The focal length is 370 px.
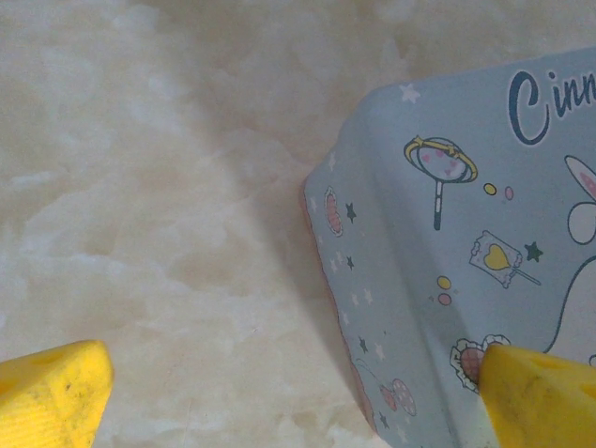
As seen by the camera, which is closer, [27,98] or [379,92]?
[379,92]

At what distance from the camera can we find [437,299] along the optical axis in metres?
0.096

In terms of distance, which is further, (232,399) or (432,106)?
(232,399)

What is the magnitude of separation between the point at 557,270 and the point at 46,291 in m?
0.175

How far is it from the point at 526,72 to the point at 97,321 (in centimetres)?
17.4

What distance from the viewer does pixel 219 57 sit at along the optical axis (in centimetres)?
17.3

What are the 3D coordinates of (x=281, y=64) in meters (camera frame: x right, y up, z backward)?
(-0.008, 0.077, -0.179)

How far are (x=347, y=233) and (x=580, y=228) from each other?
0.226ft

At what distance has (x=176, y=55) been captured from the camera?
0.168 meters

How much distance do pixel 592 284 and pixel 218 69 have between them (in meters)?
0.165

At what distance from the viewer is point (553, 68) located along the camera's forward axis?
0.380 ft

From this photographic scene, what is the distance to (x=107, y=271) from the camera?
146 mm

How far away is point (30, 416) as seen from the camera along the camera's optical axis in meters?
0.067

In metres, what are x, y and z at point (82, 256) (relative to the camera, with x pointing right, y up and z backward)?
(-0.086, -0.013, -0.145)

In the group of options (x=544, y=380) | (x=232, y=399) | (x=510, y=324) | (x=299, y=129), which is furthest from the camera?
(x=299, y=129)

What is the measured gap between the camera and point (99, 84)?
158mm

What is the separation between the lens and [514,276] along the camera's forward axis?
101 mm

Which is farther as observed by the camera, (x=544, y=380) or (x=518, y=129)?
(x=518, y=129)

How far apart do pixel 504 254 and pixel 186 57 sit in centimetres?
15.3

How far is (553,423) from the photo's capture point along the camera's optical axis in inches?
2.77

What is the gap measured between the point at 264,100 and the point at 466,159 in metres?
0.103

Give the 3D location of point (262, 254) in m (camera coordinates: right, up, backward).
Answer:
(-0.016, -0.013, -0.162)

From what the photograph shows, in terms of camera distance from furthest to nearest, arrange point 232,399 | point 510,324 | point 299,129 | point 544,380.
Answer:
point 299,129 → point 232,399 → point 510,324 → point 544,380
